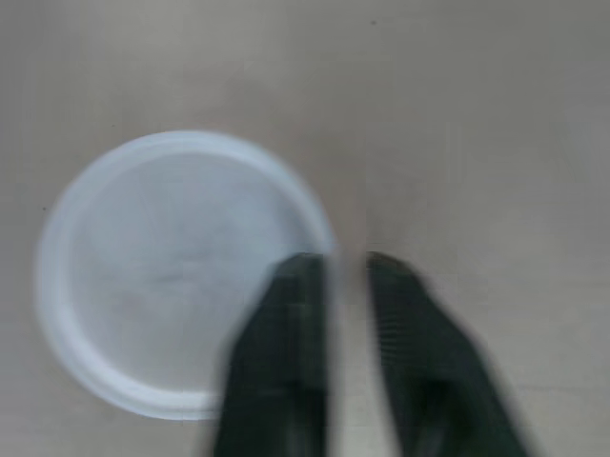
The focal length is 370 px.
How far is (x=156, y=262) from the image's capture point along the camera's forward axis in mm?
100

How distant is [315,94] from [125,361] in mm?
88

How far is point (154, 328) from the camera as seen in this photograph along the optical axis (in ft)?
0.341

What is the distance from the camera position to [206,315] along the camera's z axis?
10.3cm

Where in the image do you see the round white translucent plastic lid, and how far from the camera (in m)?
(163,275), 0.102 m

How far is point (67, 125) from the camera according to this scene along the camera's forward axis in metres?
0.098

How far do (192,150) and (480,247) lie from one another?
0.079m

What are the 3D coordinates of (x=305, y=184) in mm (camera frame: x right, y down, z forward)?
(0, -12, 96)

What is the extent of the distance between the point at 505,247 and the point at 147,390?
102 millimetres

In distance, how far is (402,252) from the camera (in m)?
0.095

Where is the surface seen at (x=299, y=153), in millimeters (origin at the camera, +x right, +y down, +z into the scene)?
(-2, -19, 95)

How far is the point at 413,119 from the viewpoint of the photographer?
0.311ft

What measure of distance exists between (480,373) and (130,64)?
0.109m

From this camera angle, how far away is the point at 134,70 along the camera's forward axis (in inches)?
3.84

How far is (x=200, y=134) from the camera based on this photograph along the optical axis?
0.101 m
